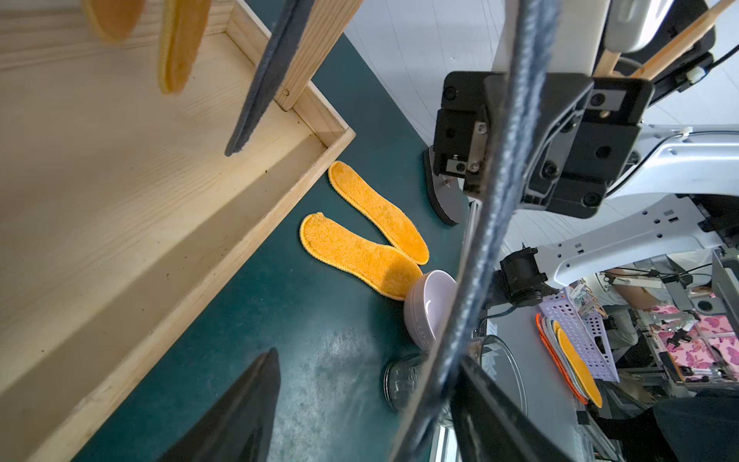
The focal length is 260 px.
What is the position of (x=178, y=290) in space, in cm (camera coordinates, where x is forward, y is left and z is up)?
(21.8, 15.7, -5.4)

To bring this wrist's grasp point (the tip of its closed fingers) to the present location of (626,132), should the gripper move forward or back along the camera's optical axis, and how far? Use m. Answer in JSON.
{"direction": "forward", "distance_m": 0.037}

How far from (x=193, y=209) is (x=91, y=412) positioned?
15.7cm

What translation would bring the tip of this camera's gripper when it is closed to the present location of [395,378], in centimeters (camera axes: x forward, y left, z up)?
(22.1, -3.6, -12.7)

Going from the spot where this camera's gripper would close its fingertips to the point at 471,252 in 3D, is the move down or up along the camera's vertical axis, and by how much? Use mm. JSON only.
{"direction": "up", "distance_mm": 43}

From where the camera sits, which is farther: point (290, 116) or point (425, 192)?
point (425, 192)

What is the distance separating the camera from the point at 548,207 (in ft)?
0.484

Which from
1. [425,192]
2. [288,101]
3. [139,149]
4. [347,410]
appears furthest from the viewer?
[425,192]

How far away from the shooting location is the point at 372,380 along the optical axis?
315 millimetres

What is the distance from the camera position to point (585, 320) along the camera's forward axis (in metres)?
0.895

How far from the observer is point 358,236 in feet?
1.267

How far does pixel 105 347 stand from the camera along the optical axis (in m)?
0.178

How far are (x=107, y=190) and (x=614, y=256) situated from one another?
2.018 ft

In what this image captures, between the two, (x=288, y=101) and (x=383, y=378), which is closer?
(x=383, y=378)

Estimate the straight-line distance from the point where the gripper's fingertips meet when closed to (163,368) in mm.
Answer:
192

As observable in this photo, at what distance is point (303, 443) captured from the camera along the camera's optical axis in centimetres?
24.0

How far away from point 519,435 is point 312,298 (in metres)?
0.263

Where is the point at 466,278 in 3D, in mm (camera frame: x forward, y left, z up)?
(70, -27, -14)

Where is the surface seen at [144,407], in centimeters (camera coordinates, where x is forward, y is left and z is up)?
(18.3, 15.6, -12.2)

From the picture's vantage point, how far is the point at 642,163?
0.817 feet

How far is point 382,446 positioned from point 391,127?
54.2 cm

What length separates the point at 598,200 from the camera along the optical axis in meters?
0.138

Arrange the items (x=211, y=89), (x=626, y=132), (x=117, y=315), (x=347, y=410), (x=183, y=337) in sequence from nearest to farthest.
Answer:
(x=626, y=132) < (x=117, y=315) < (x=183, y=337) < (x=347, y=410) < (x=211, y=89)

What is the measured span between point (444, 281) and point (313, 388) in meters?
0.232

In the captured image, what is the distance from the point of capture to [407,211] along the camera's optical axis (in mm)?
508

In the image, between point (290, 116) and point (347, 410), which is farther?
point (290, 116)

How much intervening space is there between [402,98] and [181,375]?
68.6 cm
